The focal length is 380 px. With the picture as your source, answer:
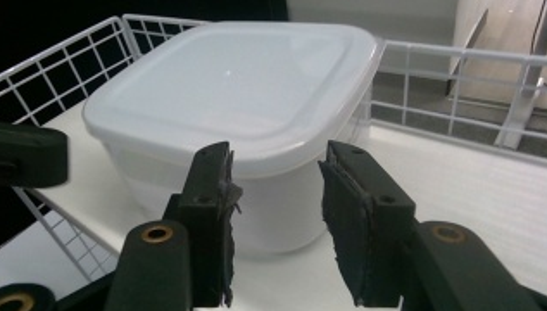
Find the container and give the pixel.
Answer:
[235,92]

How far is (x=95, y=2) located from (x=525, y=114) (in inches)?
61.25

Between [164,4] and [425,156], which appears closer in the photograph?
[425,156]

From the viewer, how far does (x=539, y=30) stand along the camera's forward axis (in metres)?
1.346

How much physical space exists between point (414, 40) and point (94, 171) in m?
1.594

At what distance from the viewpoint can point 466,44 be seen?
1.749 metres

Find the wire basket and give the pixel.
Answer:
(54, 75)

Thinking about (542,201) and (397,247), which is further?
(542,201)

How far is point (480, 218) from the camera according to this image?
0.176m

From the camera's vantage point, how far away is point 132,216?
20.7 centimetres

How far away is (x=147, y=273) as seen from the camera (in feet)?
0.195

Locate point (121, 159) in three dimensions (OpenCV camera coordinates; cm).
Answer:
(-8.0, 0.2, 19.2)

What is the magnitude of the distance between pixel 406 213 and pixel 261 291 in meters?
0.102

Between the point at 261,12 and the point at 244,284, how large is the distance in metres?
1.399

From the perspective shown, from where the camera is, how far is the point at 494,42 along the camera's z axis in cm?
186.3

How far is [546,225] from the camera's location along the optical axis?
0.555 feet

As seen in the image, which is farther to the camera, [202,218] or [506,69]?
[506,69]

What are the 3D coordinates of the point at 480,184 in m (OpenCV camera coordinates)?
(0.100, 0.014, 0.190)

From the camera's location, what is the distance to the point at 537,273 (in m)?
0.156
